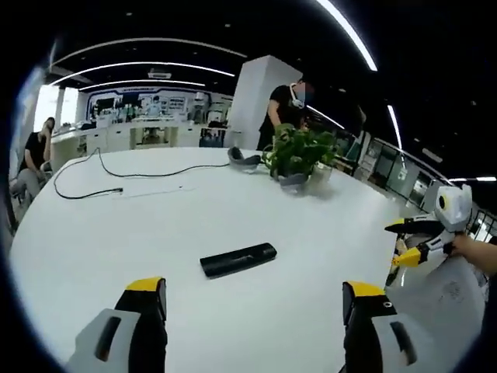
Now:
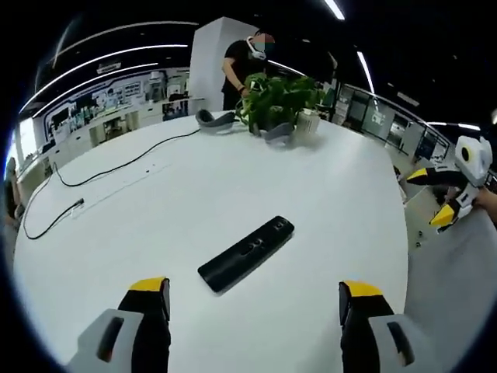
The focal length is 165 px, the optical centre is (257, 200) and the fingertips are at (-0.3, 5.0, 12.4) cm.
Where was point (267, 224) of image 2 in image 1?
[257, 246]
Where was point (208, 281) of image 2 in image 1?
[204, 268]
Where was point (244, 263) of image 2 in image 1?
[232, 265]
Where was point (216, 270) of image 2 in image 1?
[212, 264]
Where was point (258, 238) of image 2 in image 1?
[248, 253]
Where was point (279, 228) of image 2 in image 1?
[265, 251]
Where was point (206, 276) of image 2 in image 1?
[205, 265]
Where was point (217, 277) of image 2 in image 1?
[212, 270]
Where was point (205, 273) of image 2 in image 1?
[204, 263]
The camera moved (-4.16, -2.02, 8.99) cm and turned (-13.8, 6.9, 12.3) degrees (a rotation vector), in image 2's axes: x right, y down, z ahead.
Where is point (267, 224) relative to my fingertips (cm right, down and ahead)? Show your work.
Match in image 1: (257, 246)
Lens distortion: small
With the camera's turn undone = (257, 246) rotated by (13.8, -6.9, -12.3) degrees = (243, 207)
Shift in x = 243 − 267 = -24 px
Pixels from centre = 243 − 257 = -14 px
Depth = (focal length × move right − pixels from centre × move ahead) ÷ shift = (165 × (-4.16) − (-14) × 8.99) ÷ (-24) = (-686.4 − (-125.86)) ÷ (-24) = -560.54 ÷ (-24) = 23.4 cm
Right of the camera = (x − centre x) × depth ÷ focal length = (267 − 257) × 23.4 ÷ 165 = 1.4 cm
Down from the camera = (y − centre y) × depth ÷ focal length = (224 − 200) × 23.4 ÷ 165 = 3.4 cm
Offset = (right, down, depth) − fingertips = (1.4, 3.4, 23.4) − (-0.3, 5.0, 12.4) = (1.7, -1.6, 11.0) cm
Is that point where the fingertips would close? no
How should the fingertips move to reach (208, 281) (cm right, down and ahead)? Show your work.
Match in image 1: (204, 268)
Lens distortion: noticeable, but triangulation still works here
With the camera's turn undone = (204, 268) rotated by (13.8, -6.9, -12.3) degrees = (197, 238)
Shift in y = 238 − 281 = -43 px
Pixels from centre = 238 − 200 = 38 px
Depth = (focal length × move down − pixels from centre × move ahead) ÷ shift = (165 × (-2.02) − 38 × 8.99) ÷ (-43) = (-333.3 − 341.62) ÷ (-43) = -674.92 ÷ (-43) = 15.7 cm
Right of the camera ≈ -5.3 cm
Down from the camera ≈ 8.7 cm
Offset = (right, down, depth) − fingertips = (-5.3, 8.7, 15.7) − (-0.3, 5.0, 12.4) = (-5.0, 3.7, 3.3) cm
Is that point where the fingertips would close? no
